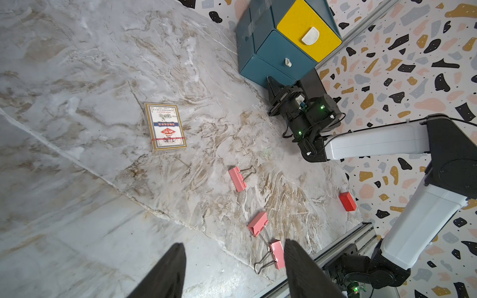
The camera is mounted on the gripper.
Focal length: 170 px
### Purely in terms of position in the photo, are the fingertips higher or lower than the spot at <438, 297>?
higher

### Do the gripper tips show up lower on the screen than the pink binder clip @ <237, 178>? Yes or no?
yes

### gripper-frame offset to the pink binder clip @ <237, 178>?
right by 5 millimeters, down by 119 millimeters and forward by 241 millimeters

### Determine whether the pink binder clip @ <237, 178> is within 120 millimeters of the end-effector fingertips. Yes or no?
no

